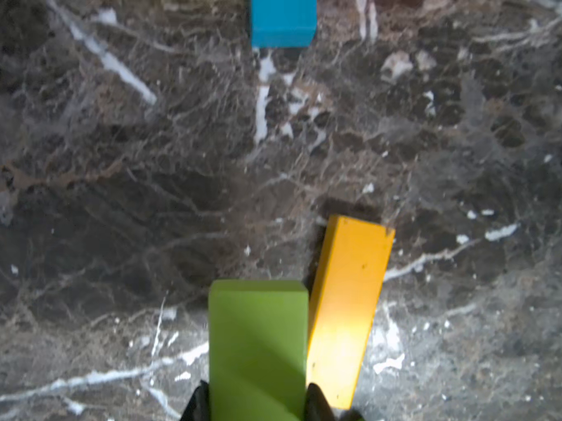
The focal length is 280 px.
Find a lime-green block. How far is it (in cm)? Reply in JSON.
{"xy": [256, 311], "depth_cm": 8.1}
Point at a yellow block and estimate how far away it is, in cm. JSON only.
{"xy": [357, 243], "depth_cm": 13.5}
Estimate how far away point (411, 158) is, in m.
0.147
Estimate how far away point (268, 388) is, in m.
0.083
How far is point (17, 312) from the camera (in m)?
0.145
